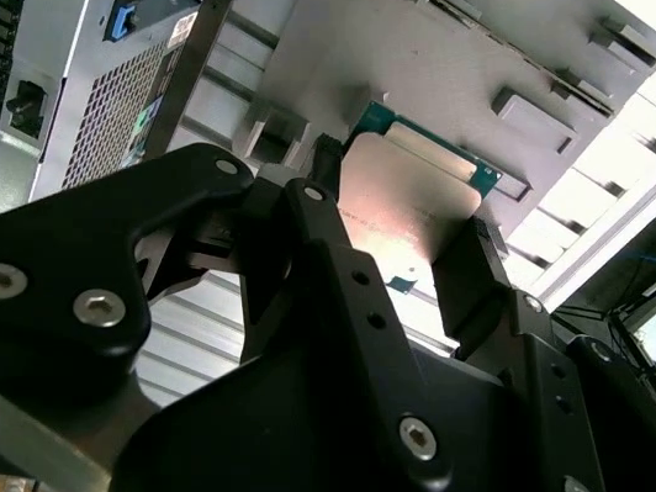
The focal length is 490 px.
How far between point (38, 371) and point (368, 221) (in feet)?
0.33

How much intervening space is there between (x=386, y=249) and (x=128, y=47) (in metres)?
0.14

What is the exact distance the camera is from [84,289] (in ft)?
0.23

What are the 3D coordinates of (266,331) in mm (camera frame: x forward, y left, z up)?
(99, 12, -17)

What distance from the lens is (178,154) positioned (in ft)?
0.35

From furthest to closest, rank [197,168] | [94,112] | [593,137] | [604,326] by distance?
[604,326], [593,137], [94,112], [197,168]

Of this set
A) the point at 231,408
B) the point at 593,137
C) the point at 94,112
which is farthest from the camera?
the point at 593,137

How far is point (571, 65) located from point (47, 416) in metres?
0.34

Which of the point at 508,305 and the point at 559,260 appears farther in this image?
the point at 559,260

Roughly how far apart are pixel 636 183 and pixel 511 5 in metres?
0.17

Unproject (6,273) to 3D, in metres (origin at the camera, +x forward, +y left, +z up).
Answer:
(0.066, 0.043, -0.004)

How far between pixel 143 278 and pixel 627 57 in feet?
0.99

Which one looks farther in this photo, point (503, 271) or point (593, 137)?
point (593, 137)

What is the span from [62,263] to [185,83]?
269 mm

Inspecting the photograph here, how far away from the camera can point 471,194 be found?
147mm

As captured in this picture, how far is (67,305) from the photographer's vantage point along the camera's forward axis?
0.215 ft

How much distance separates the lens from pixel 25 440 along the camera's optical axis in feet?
0.21

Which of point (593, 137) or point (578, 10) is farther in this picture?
point (593, 137)

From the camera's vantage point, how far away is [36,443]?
6.3 centimetres

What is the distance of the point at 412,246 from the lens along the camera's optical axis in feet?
0.50

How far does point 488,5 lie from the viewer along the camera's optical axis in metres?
0.28

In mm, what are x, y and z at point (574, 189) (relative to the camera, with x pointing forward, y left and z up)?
(356, -184, 43)

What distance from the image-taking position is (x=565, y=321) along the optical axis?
132.9cm
